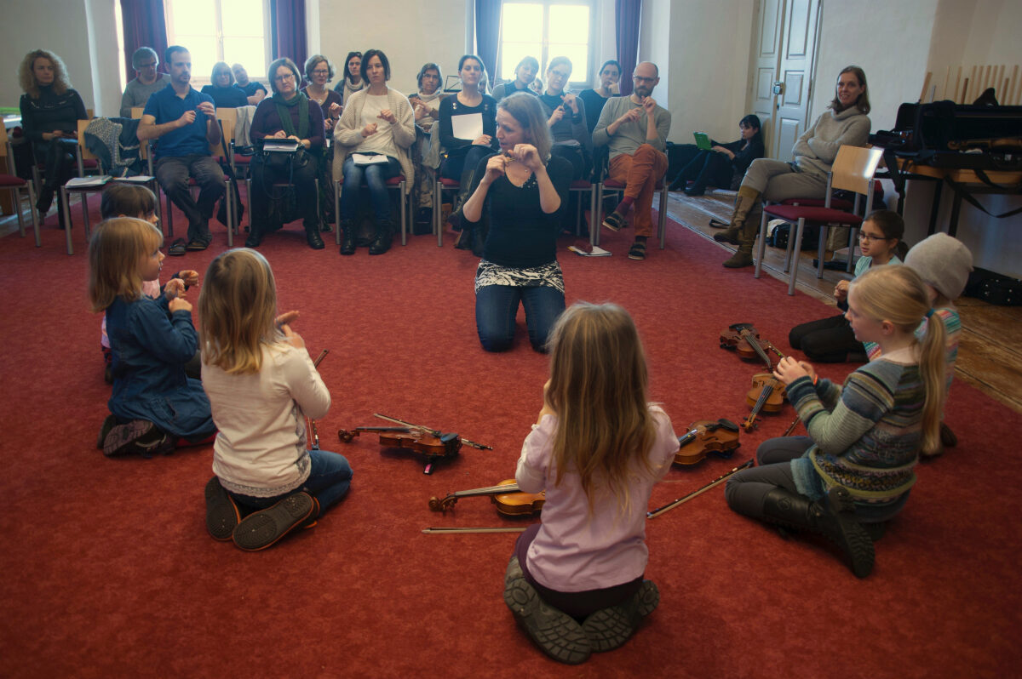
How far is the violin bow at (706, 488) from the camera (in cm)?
225.4
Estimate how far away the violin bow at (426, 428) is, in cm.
249.7
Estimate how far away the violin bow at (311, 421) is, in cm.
250.8
